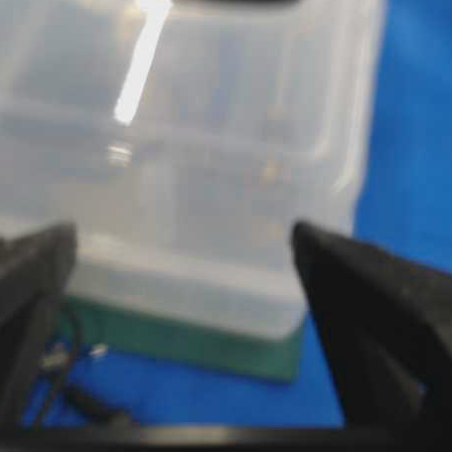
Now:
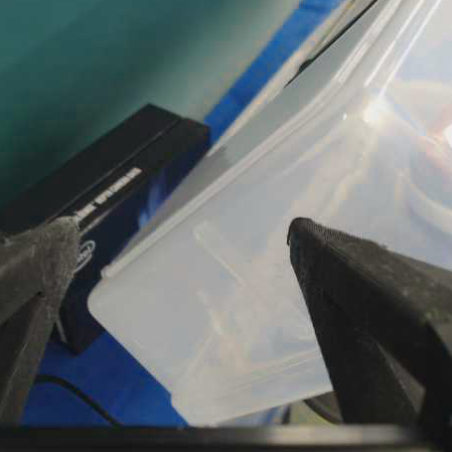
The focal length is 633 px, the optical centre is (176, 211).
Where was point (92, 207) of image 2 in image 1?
out of view
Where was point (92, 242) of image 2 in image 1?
out of view
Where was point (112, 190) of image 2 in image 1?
out of view
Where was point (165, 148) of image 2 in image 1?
out of view
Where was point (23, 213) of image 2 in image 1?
out of view
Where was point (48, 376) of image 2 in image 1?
out of view
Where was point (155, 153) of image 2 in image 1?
out of view
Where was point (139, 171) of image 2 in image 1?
out of view
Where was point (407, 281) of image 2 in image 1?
on the gripper
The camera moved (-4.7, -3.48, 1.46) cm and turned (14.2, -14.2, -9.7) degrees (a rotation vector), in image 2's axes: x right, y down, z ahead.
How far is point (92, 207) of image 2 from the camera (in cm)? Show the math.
In image 1: out of view, so can't triangulate
Depth ~ 33.0 cm
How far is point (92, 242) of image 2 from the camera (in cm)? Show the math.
In image 1: out of view, so can't triangulate
Depth ~ 33.0 cm
